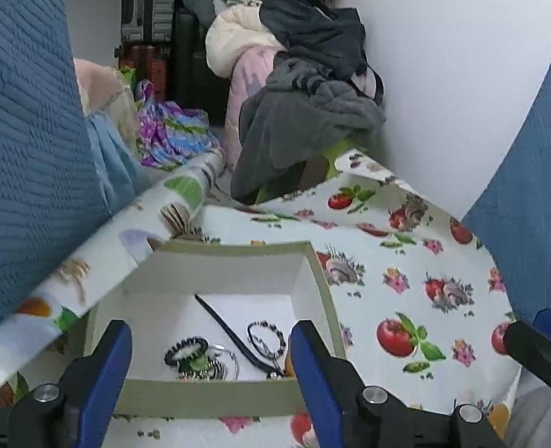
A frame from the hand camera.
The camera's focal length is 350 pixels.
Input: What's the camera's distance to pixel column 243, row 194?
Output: 1.174 m
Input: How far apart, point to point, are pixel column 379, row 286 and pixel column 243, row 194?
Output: 0.720 m
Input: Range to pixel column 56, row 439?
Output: 0.053 m
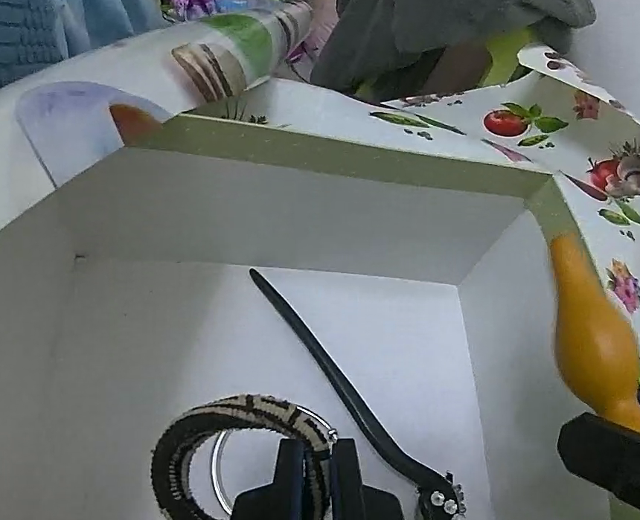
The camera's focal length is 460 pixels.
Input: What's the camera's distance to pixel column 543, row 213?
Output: 0.204 m
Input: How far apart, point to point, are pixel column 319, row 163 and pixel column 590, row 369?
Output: 0.126 m
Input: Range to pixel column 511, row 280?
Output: 0.228 m
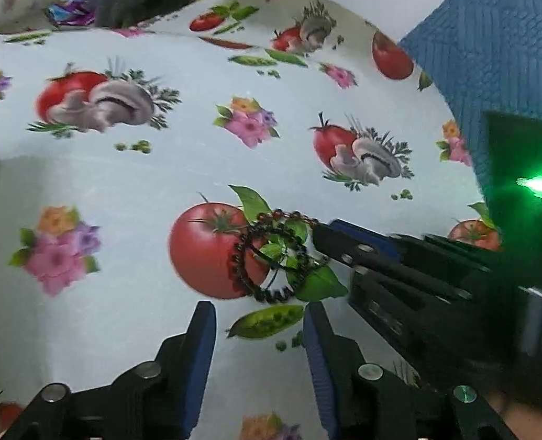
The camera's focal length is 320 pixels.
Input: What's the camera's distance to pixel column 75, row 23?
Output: 0.777 m
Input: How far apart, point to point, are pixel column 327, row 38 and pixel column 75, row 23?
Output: 0.907 m
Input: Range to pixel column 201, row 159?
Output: 0.227 m
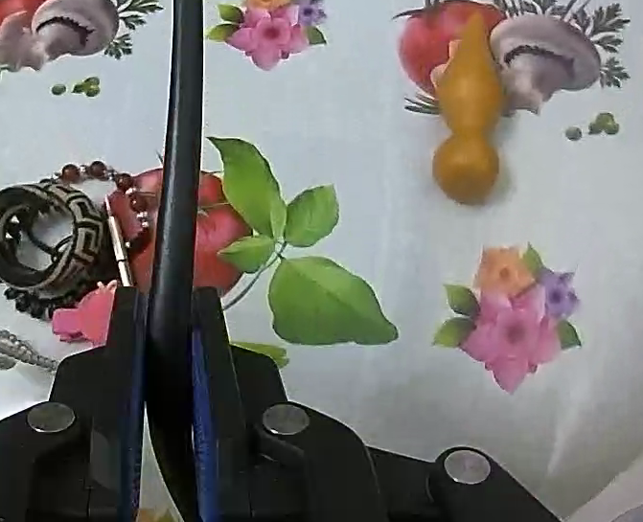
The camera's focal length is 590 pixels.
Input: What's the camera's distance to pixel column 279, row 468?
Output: 0.081 m
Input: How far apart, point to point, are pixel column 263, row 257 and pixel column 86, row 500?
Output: 0.163 m
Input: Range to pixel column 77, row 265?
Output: 0.219 m
